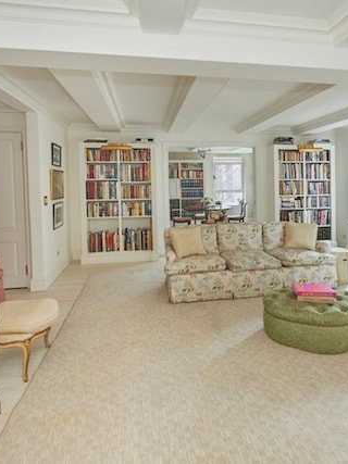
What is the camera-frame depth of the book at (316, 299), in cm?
352.5
